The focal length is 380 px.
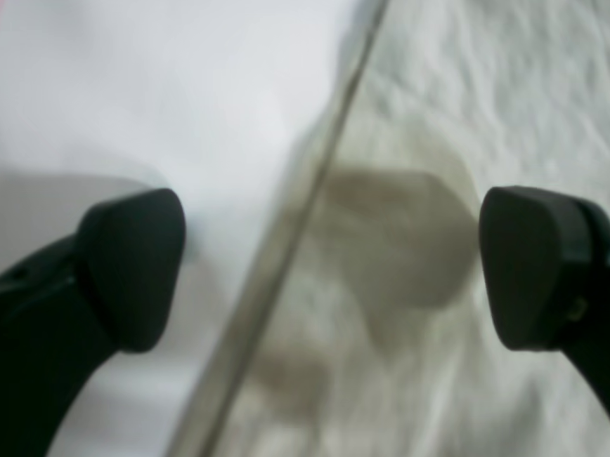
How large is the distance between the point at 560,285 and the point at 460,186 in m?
0.072

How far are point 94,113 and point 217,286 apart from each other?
0.259 ft

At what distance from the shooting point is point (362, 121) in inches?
5.43

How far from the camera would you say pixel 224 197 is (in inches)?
5.45

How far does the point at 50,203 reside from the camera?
0.468 ft

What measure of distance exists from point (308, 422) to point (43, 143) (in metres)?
0.135

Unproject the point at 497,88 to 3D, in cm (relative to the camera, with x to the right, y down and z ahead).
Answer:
(7.3, -5.3, 13.8)

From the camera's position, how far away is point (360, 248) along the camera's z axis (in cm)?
13.3

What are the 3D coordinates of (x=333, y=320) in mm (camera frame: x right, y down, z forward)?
(10, 31, 129)

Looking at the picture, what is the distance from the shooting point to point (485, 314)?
125 mm

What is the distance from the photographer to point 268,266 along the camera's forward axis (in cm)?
13.4

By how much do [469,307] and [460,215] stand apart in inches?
1.25

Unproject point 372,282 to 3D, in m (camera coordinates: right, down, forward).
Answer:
(0.024, 0.019, 0.130)

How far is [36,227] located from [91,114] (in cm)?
4.4

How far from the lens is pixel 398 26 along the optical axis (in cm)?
14.4

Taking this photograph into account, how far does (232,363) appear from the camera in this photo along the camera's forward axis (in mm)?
129

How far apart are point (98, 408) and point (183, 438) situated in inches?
1.16

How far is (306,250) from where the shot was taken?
134mm
